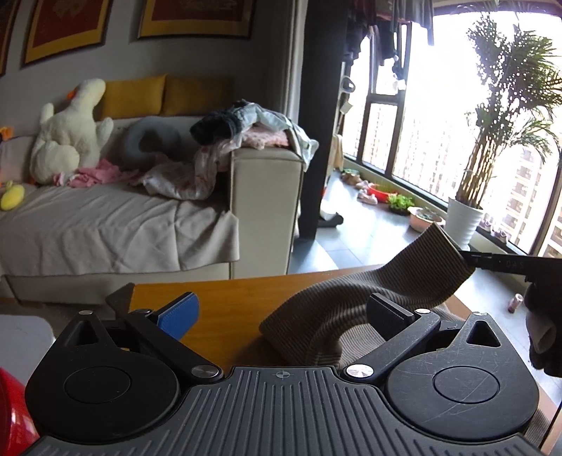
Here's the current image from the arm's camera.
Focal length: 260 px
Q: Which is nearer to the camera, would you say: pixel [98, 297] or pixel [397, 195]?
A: Pixel [98, 297].
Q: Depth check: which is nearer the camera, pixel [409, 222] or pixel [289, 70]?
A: I'd say pixel [289, 70].
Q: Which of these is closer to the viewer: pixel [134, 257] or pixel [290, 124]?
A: It looks like pixel [134, 257] is nearer.
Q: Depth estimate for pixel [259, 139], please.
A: Around 82.7 cm.
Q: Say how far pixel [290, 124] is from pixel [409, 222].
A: Somewhere around 175.5 cm.
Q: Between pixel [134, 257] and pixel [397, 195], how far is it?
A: Somewhere around 243.9 cm.
